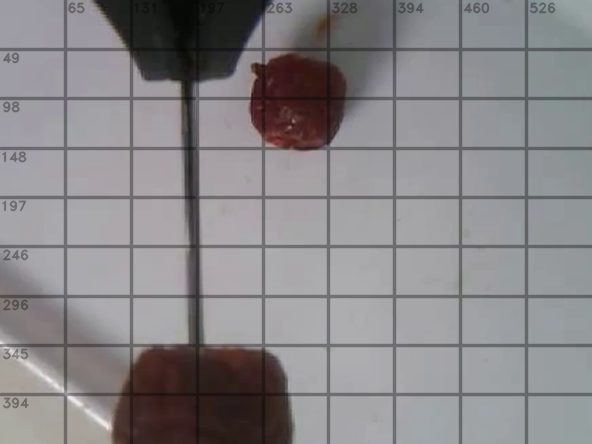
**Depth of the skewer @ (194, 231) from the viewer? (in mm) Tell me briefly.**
208 millimeters or so.

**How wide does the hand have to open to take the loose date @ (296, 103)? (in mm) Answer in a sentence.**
I'd estimate 25 millimeters.

